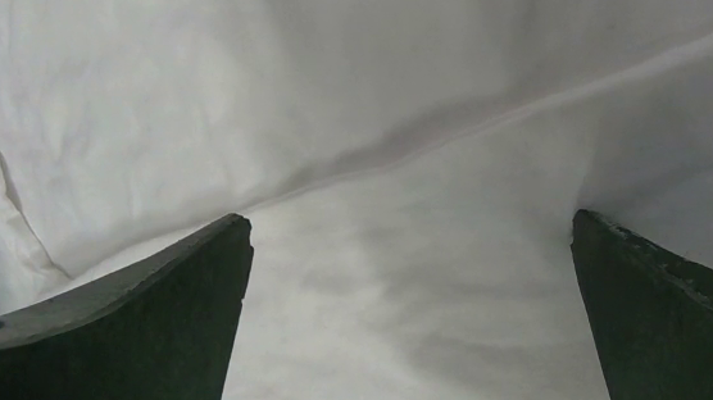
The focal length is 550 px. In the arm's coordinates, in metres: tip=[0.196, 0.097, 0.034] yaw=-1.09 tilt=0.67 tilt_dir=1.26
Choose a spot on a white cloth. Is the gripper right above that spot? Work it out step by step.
White cloth: pixel (395, 49)
Going straight down, the gripper lands at: (447, 190)
Offset right in the image ≈ -0.017 m
Offset up in the image ≈ 0.041 m
Image right, in the arm's axes = (cos(yaw), sin(yaw)) = (cos(-1.09), sin(-1.09)) = (0.462, -0.887)
Image up, in the arm's axes = (-sin(yaw), cos(yaw)) = (0.887, 0.462)
Move = offset right · image right + offset up · image up = -0.017 · (0.462, -0.887) + 0.041 · (0.887, 0.462) = (0.029, 0.034) m
Target = tip + move = (0.196, 0.097) + (0.029, 0.034) = (0.225, 0.131) m
Distance to move = √(0.029² + 0.034²) = 0.045 m
Lined up (within 0.02 m)? 0.045 ≥ 0.02, so no
